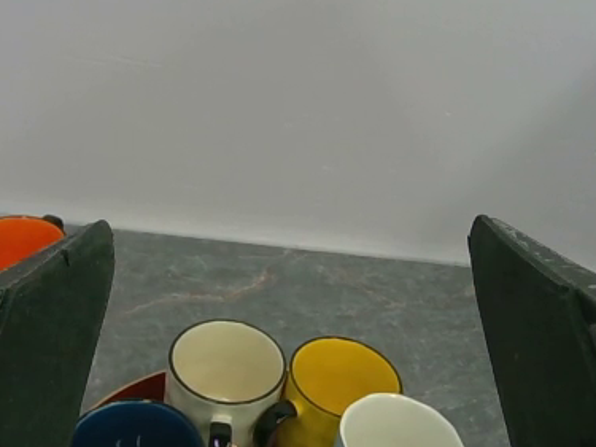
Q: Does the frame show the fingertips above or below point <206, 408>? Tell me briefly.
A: The fingertips appear above point <206, 408> in the frame.
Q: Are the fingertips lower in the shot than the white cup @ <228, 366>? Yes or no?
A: No.
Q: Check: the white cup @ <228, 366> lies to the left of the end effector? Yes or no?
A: Yes.
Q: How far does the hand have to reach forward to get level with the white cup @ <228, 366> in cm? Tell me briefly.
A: The along-axis distance from the fingertips to the white cup @ <228, 366> works out to 11.0 centimetres.
